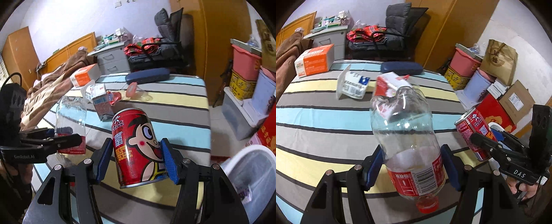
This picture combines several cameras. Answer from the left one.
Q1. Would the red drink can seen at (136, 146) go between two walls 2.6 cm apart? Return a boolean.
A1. False

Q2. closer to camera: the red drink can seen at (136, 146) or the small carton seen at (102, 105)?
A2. The red drink can

